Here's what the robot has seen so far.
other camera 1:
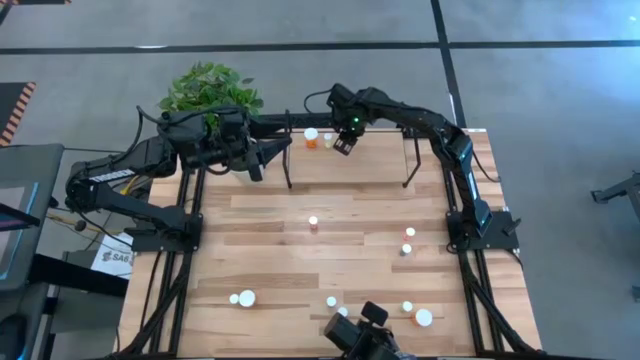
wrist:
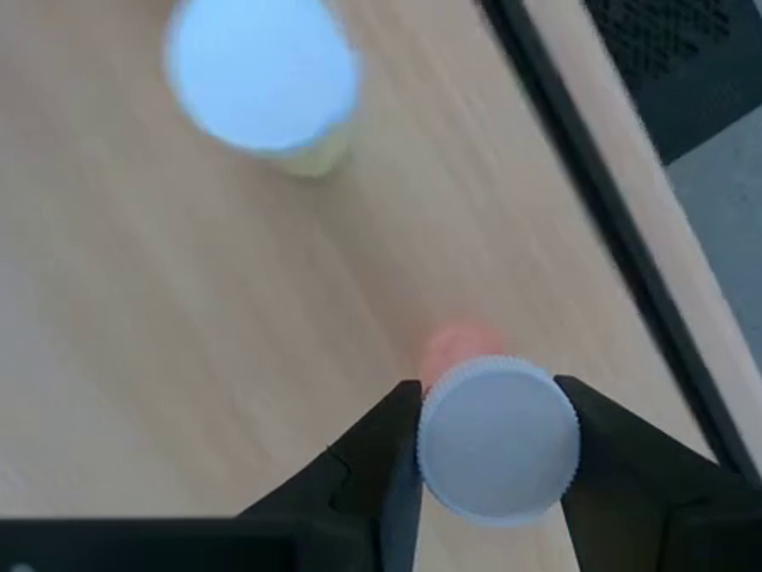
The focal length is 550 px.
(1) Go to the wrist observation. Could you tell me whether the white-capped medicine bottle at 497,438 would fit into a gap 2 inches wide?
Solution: yes
